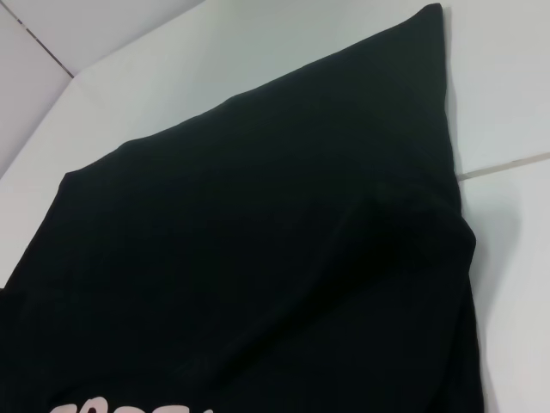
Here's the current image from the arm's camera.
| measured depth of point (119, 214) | 57.2 cm. |
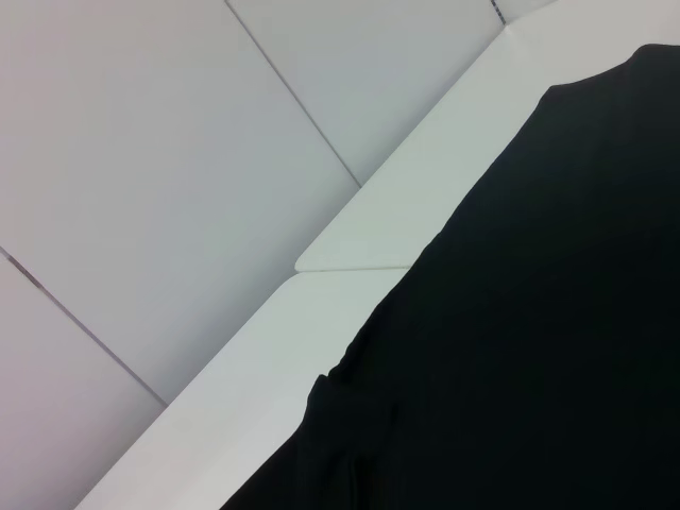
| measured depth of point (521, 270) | 49.1 cm. |
